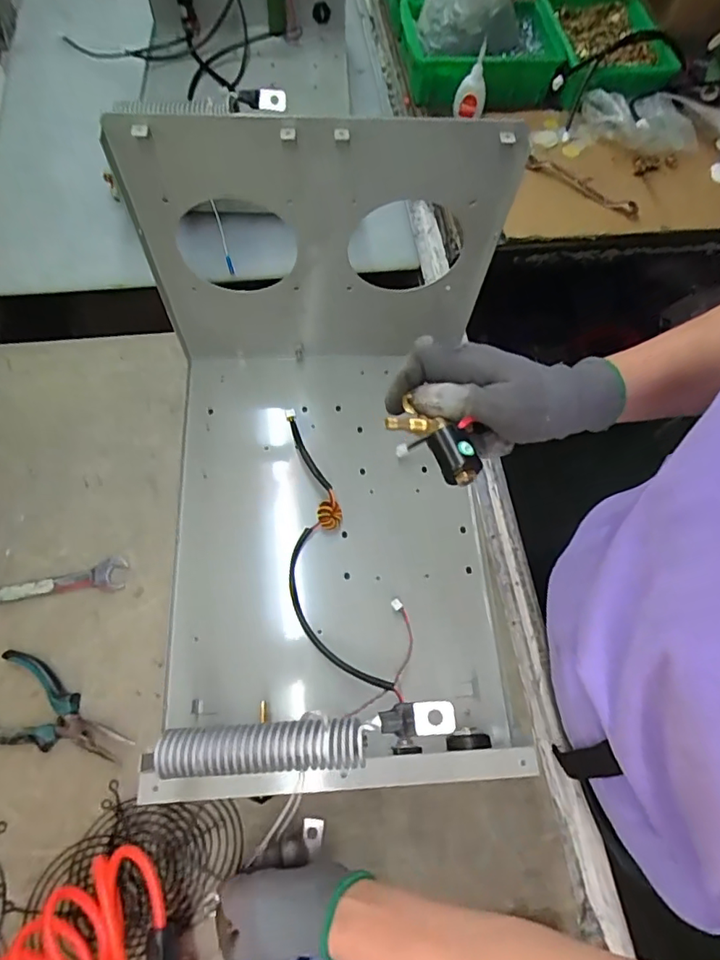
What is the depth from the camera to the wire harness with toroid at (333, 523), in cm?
56.4
